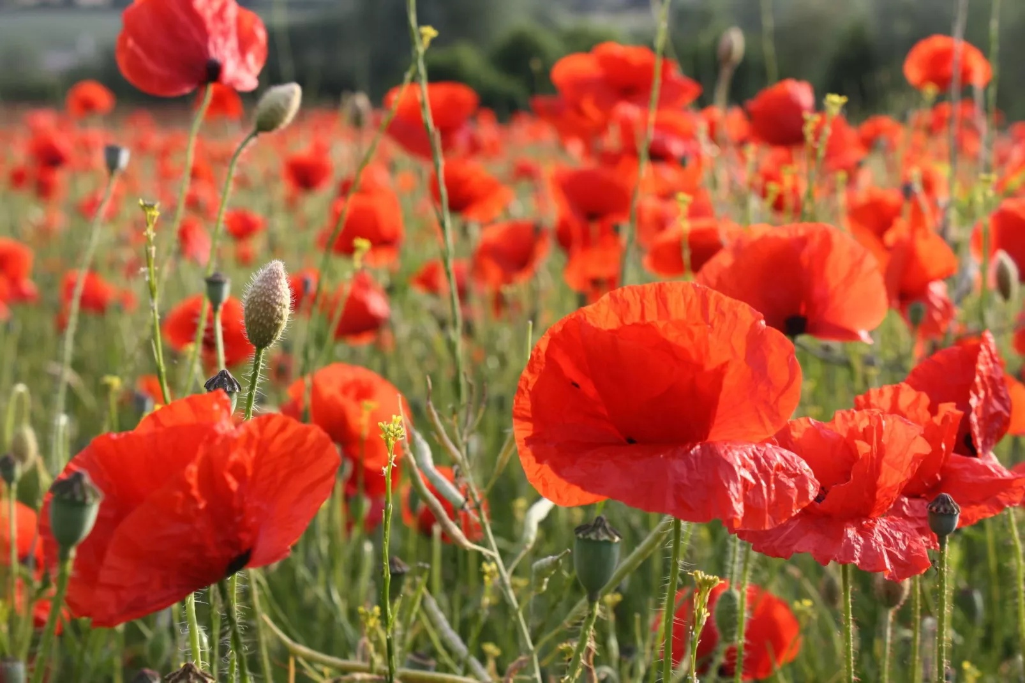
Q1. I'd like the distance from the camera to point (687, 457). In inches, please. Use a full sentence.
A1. The distance between the lens and point (687, 457) is 14.1 in.

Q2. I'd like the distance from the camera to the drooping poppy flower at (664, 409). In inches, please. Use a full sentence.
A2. The distance between the lens and the drooping poppy flower at (664, 409) is 14.3 in.

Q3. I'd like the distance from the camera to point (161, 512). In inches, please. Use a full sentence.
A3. The distance between the lens and point (161, 512) is 13.0 in.

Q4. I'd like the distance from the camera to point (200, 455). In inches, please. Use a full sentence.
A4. The distance between the lens and point (200, 455) is 13.1 in.

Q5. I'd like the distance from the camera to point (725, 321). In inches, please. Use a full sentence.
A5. The distance between the lens and point (725, 321) is 14.2 in.

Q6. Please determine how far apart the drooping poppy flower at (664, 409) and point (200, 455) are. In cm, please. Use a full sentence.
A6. The straight-line distance between the drooping poppy flower at (664, 409) and point (200, 455) is 10.7 cm.

